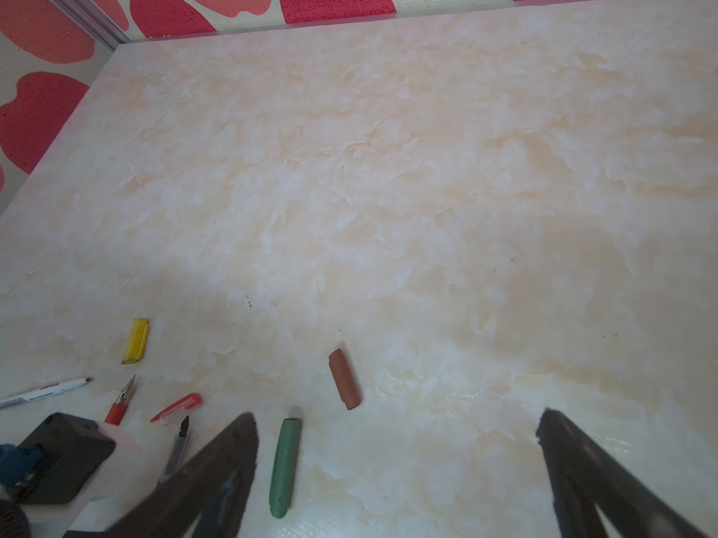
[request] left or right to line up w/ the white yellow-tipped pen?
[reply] left
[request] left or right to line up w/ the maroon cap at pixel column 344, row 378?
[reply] left
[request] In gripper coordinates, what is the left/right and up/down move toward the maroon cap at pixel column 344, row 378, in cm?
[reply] left: 4.2 centimetres and down: 9.6 centimetres
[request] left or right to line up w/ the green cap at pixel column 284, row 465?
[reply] left
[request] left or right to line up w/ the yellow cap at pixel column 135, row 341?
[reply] left
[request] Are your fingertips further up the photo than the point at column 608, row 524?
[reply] yes
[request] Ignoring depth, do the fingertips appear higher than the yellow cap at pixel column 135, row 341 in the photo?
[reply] no
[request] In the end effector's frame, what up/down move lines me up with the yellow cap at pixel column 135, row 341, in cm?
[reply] down: 11.6 centimetres
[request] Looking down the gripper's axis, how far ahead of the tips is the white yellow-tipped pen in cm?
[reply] 15.8 centimetres
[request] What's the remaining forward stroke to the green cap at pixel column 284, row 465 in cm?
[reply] 7.2 centimetres
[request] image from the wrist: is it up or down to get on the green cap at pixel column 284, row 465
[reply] down
